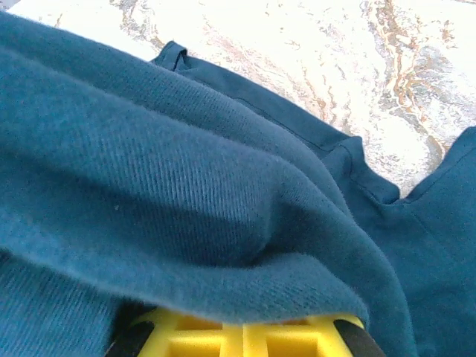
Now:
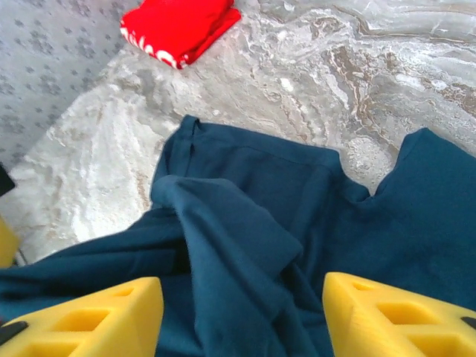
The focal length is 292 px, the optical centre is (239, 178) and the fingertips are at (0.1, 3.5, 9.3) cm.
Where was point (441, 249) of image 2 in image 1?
out of view
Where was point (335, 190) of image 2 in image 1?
[350, 182]
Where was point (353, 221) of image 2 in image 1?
[371, 226]
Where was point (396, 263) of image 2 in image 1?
[431, 292]
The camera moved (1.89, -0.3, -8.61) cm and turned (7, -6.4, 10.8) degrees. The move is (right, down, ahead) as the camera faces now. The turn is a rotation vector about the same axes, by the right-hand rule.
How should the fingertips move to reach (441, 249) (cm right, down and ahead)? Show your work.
Match in image 1: out of view, so can't triangulate
Depth by eye ~ 24.6 cm
Right of the camera ~ 17.3 cm
Down from the camera ~ 6.1 cm
From the fingertips = (right, down, depth) - fingertips = (17.3, 6.1, 24.6) - (0.1, 3.5, 9.3) = (17.2, 2.6, 15.3) cm
Between the fingers? no
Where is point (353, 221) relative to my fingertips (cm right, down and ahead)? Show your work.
Match in image 1: (371, 226)
Lens distortion: small
Without the rotation = (371, 226) rotated by (-7, 6.4, -10.8) degrees = (427, 236)
Shift in x = 427 - 353 = 74 px
Pixels from centre = 427 - 239 = 188 px
Depth = (focal length * move right - pixels from centre * move ahead) / shift = (292 * 1.89 - 188 * (-8.61)) / 74 = (551.88 - (-1618.68)) / 74 = 2170.56 / 74 = 29.3 cm
Right of the camera ~ 11.6 cm
Down from the camera ~ 4.3 cm
From the fingertips = (right, down, depth) - fingertips = (11.6, 4.3, 29.3) - (0.1, 3.5, 9.3) = (11.5, 0.8, 20.0) cm
Between the fingers? no
